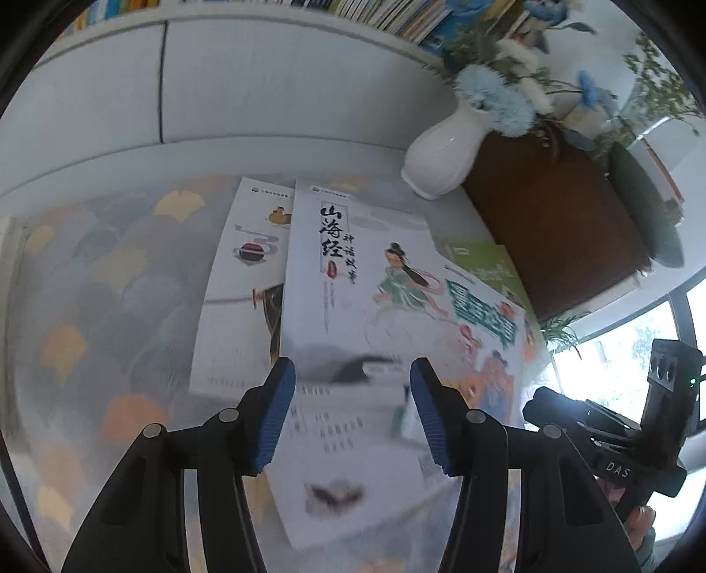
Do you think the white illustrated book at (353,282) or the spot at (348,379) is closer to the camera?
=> the spot at (348,379)
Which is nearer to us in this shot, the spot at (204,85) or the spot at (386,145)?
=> the spot at (204,85)
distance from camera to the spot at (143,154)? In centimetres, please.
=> 22.5cm
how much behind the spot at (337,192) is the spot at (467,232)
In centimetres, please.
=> 8.4cm
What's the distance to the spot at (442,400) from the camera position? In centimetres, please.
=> 8.5cm
